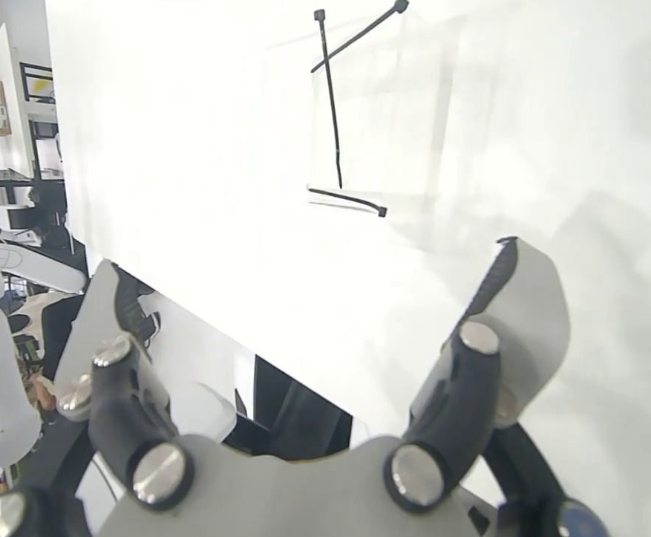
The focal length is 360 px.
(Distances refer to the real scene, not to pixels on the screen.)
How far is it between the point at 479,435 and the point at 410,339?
6.09 inches

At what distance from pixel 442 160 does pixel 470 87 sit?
0.122 feet

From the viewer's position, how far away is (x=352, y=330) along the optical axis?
0.808 ft

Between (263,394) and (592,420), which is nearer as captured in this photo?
(592,420)

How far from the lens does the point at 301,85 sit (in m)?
0.232

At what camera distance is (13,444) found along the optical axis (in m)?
0.604

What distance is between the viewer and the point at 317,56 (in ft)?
0.720

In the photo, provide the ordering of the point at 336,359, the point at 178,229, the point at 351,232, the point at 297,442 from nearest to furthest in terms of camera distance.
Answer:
the point at 351,232 < the point at 336,359 < the point at 178,229 < the point at 297,442

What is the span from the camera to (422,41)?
178 mm

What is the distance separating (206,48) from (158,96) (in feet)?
0.355

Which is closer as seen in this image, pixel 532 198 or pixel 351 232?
pixel 532 198

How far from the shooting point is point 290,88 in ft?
0.782

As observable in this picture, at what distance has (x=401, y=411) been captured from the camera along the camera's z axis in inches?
9.18

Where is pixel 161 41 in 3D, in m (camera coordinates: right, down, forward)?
(-0.178, -0.250, 0.333)

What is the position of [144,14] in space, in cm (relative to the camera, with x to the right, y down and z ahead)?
(-20.7, -29.3, 34.6)

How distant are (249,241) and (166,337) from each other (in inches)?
86.24

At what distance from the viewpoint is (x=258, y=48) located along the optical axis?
0.250 metres

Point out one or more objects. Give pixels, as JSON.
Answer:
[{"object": "fore-aft tie", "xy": [329, 102]}]
